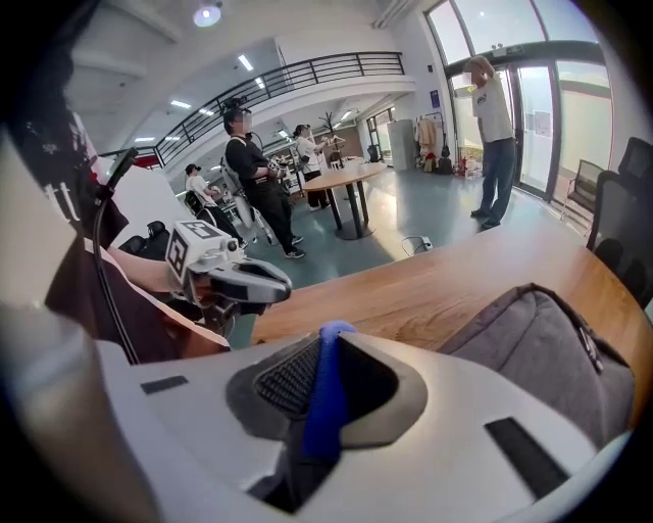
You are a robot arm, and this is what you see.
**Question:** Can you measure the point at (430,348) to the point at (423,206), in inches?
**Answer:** Estimated: 101.2 inches.

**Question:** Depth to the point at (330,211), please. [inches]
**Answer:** I'd say 116.6 inches.

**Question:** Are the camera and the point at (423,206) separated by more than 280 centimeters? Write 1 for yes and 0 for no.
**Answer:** 0

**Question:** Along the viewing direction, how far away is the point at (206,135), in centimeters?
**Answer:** Roughly 290.6 centimeters.

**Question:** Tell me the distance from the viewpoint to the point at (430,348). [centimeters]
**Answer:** It's about 19.2 centimeters away.

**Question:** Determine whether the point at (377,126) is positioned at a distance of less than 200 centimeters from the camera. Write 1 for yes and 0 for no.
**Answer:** 0

